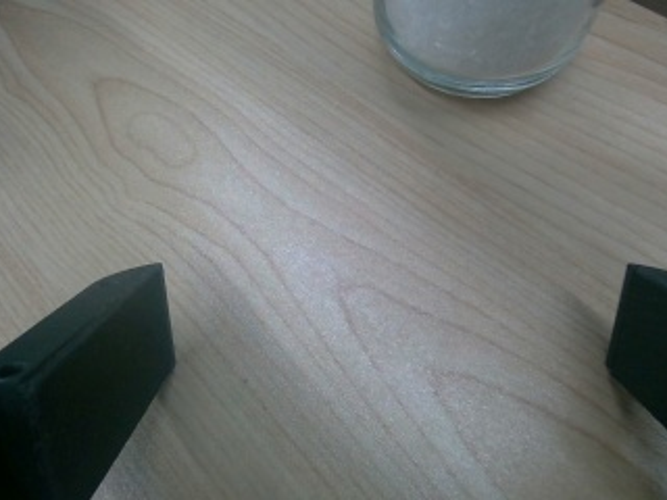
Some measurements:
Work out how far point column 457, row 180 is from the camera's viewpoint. Roughly 0.125 m.
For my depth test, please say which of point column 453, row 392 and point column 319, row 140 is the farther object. Point column 319, row 140.
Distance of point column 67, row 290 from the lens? Roughly 0.115 m.
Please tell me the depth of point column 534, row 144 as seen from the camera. Roughly 0.129 m.
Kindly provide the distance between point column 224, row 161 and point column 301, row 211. Roughly 0.028 m.
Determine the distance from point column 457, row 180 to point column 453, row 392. Roughly 0.057 m.
